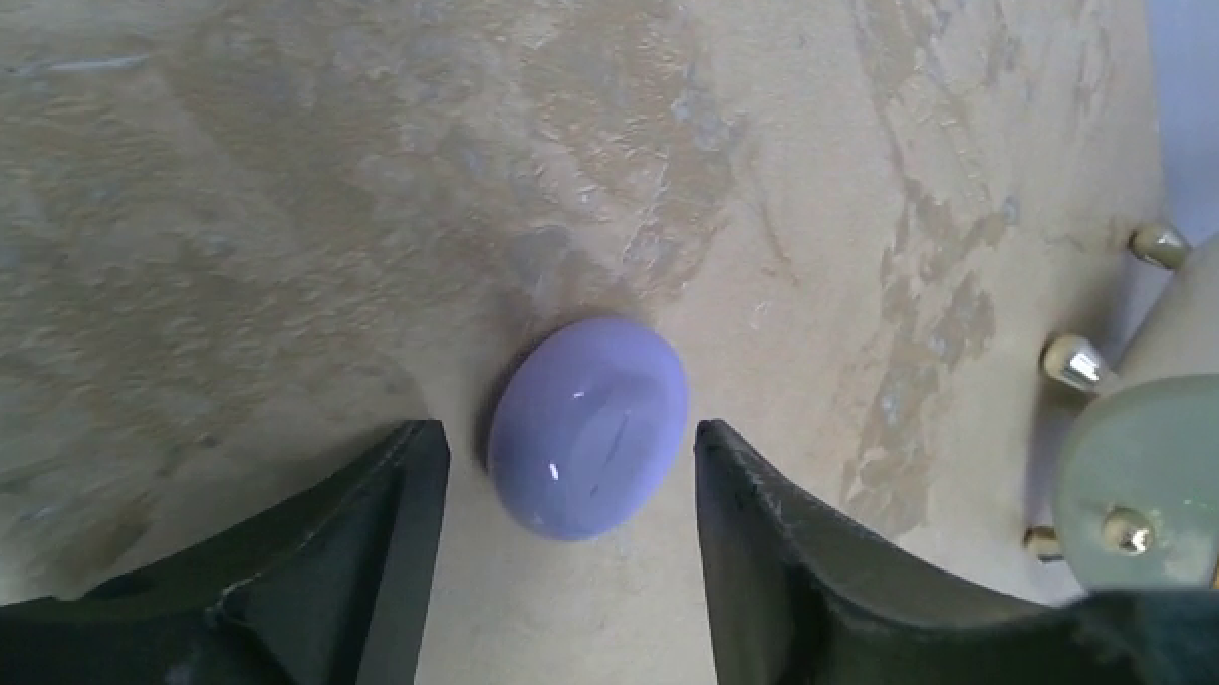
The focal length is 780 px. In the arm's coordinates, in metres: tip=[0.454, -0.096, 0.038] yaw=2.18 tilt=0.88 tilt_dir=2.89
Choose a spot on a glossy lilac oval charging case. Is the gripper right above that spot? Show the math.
Glossy lilac oval charging case: pixel (585, 428)
Going straight down, the gripper lands at: (560, 434)
Offset right in the picture ≈ 0.006 m
Offset up in the picture ≈ 0.000 m
Picture right, in the arm's axes = (cos(yaw), sin(yaw)) = (cos(2.18), sin(2.18)) = (-0.572, 0.820)
Picture up, in the arm's axes = (-sin(yaw), cos(yaw)) = (-0.820, -0.572)
Move = offset right × picture right + offset up × picture up = 0.006 × (-0.572, 0.820) + 0.000 × (-0.820, -0.572) = (-0.003, 0.005) m
Goal = tip + move = (0.454, -0.096) + (-0.003, 0.005) = (0.451, -0.091) m
Distance to move = √((-0.003)² + 0.005²) = 0.006 m
Lined up (within 0.02 m)? 0.006 < 0.02, so yes
